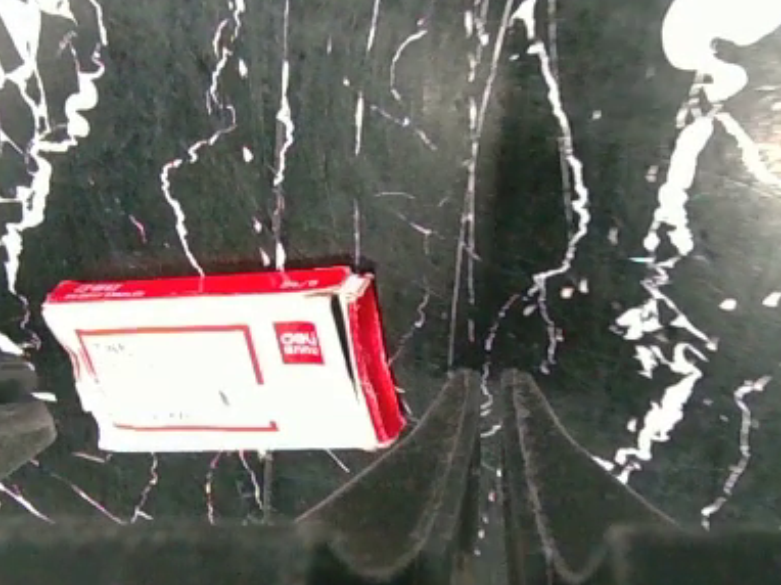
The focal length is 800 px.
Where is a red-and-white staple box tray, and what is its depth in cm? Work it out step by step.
Location: (240, 361)
Endpoints: (76, 374), (386, 356)
Apparent size = √((386 − 76)² + (374 − 356)²) = 311 px
True size ≈ 7.0 cm
Depth = focal length × true size ÷ apparent size = 800 × 7.0 ÷ 311 = 18.0 cm
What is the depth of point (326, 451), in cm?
19.3
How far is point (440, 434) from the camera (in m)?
0.114
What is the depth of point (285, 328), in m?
0.163
